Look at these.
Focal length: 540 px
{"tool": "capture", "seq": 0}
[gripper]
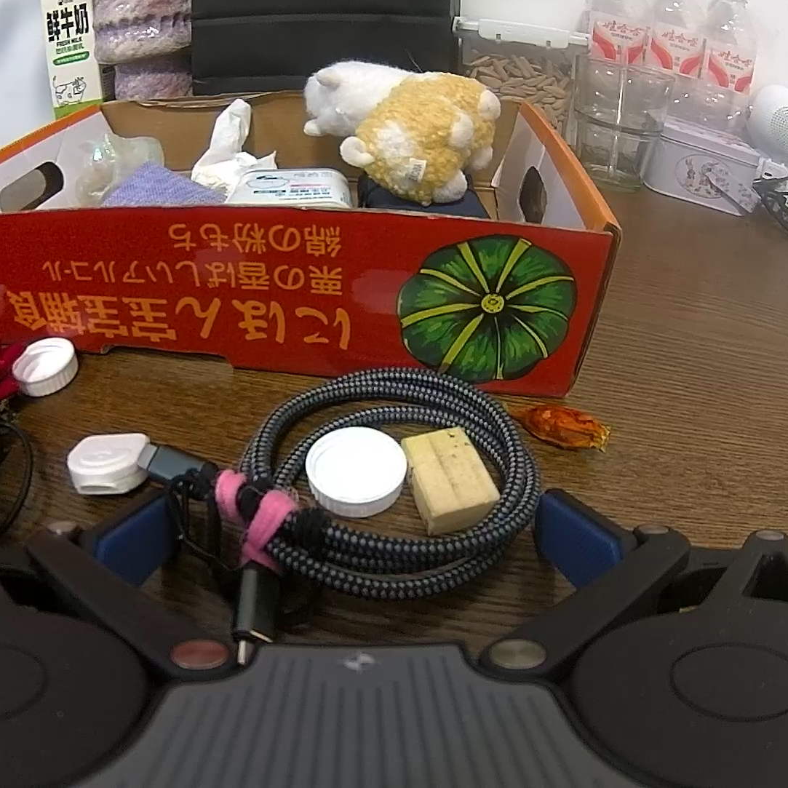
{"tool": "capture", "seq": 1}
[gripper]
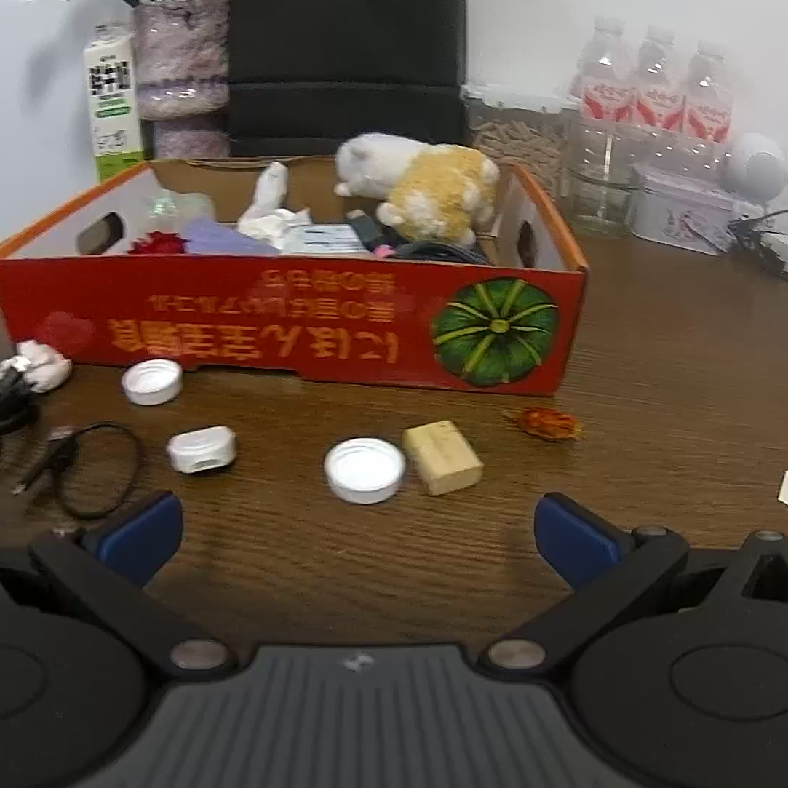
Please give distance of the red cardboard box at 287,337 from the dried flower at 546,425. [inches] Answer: The distance from the red cardboard box at 287,337 to the dried flower at 546,425 is 5.1 in.
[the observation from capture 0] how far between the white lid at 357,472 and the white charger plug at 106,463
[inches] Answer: The white lid at 357,472 and the white charger plug at 106,463 sit about 3.1 in from each other.
